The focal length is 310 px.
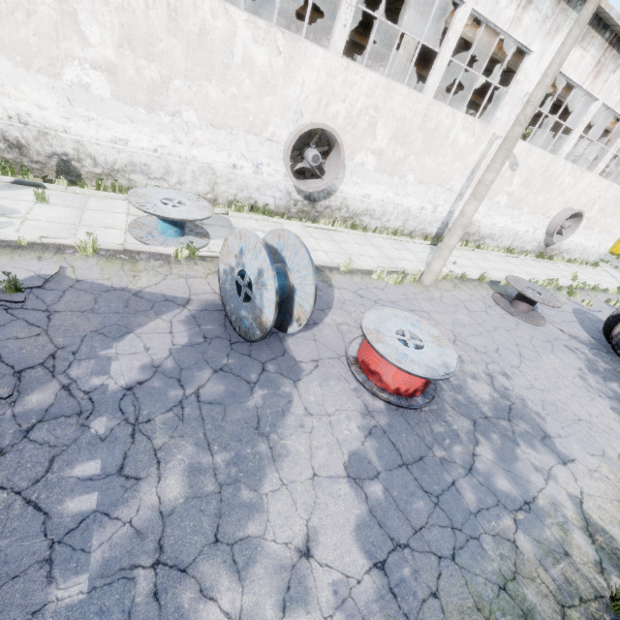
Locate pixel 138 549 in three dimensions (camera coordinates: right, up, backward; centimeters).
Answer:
(-176, -246, -318)

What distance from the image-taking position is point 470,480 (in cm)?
507

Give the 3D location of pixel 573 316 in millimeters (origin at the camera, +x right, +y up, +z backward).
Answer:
(11430, -273, -13422)

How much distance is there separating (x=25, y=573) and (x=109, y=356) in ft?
8.91

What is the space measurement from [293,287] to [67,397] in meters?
3.80

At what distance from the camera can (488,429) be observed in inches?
242

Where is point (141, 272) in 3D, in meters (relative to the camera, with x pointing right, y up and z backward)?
(-3.71, 0.82, -6.85)

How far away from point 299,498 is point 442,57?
14079 mm

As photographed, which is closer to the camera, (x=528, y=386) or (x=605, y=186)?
(x=528, y=386)

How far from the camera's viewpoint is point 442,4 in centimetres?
1241

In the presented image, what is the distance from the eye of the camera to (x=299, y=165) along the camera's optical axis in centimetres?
1117

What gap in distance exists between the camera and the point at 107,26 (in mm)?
7582

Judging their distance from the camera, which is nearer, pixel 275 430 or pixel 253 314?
pixel 275 430

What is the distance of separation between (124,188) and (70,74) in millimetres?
2905

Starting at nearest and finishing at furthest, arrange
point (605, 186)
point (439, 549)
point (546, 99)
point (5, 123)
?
point (439, 549)
point (5, 123)
point (605, 186)
point (546, 99)

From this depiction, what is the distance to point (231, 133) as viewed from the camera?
9961mm

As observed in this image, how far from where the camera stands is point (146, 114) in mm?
8898

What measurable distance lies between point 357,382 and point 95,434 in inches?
168

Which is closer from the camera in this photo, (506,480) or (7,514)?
(7,514)

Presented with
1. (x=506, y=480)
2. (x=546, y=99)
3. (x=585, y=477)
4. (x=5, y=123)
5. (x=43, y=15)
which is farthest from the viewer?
(x=546, y=99)

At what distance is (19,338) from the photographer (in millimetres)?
4680

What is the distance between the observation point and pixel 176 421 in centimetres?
438

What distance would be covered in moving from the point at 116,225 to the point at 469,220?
1032cm
